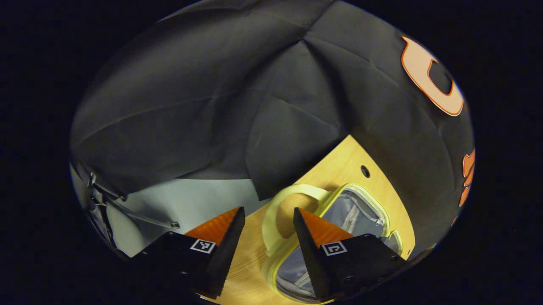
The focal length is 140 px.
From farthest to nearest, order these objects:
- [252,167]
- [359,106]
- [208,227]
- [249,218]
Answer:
1. [252,167]
2. [359,106]
3. [249,218]
4. [208,227]

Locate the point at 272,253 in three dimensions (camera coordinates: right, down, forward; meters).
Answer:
(0.002, 0.156, 0.143)

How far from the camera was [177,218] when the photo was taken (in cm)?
64.7

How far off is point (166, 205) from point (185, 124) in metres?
0.699

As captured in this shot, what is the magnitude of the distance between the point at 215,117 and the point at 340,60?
0.538 m

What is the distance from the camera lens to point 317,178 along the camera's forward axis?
0.294 metres

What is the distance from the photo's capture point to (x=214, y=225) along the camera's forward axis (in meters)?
0.096

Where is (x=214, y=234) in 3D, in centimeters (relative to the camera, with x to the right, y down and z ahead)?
(-4.3, 7.0, 8.2)

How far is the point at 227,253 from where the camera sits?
2.69 inches

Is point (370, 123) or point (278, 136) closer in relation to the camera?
point (370, 123)

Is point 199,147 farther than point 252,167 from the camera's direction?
No

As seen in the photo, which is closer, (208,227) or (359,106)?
(208,227)

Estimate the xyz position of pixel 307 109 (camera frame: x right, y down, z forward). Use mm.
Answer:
(152, -216, 522)

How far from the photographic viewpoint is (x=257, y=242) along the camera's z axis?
16.4 centimetres

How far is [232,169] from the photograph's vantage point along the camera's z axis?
0.874 metres

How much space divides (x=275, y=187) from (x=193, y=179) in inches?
23.93

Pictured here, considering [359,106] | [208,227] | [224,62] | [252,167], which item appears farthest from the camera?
[252,167]

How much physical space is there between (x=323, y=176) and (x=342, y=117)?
34.6cm

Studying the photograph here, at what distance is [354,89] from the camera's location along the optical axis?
370 millimetres

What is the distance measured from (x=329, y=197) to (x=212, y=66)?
18.39 inches

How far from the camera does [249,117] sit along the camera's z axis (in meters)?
0.569

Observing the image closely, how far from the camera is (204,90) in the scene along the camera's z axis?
1.137 feet

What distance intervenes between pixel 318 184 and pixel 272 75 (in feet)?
1.465
